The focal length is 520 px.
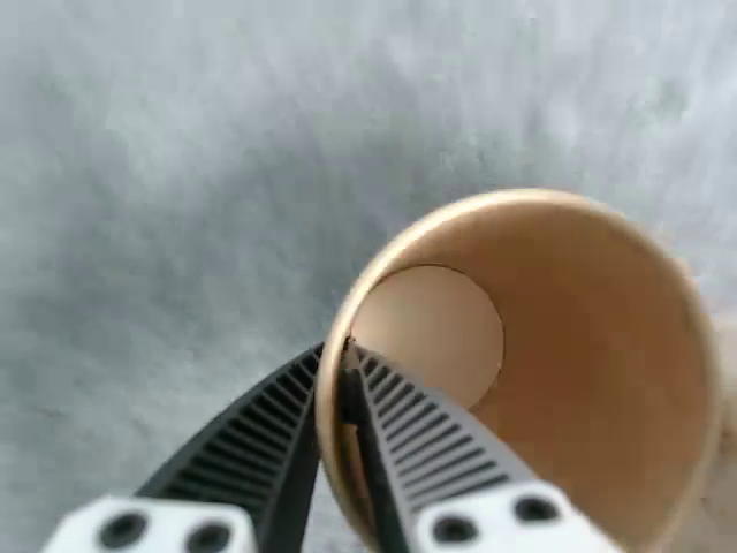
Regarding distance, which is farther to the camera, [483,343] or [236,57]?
[236,57]

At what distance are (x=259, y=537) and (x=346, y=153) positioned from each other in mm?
146

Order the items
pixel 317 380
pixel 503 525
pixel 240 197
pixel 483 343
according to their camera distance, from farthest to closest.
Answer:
pixel 240 197
pixel 483 343
pixel 317 380
pixel 503 525

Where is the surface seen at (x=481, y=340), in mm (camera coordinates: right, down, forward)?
(39, 22, 176)

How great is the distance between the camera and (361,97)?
19.7cm

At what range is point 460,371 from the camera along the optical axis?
0.577ft

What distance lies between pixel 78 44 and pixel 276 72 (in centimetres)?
8.3

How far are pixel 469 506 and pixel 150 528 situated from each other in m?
0.04

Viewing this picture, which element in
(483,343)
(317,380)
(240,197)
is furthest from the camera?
(240,197)

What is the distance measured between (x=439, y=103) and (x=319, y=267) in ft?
0.25

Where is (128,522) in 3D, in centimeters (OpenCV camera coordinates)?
(-3.4, 3.5, 7.4)

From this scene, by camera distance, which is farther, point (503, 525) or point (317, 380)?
point (317, 380)

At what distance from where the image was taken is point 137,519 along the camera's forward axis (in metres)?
0.07

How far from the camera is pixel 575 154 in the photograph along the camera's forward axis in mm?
189

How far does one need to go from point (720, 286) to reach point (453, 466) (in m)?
0.15

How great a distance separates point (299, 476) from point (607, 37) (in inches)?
7.32

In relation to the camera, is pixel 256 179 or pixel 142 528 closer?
pixel 142 528

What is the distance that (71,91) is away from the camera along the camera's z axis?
20.8cm

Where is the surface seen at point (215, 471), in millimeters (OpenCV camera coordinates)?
(-26, 33, 88)

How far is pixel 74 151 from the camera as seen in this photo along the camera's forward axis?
20.6 cm

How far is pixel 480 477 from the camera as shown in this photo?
0.08 meters

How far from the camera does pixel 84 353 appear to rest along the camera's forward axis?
0.629 ft

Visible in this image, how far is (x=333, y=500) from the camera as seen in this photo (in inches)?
7.15
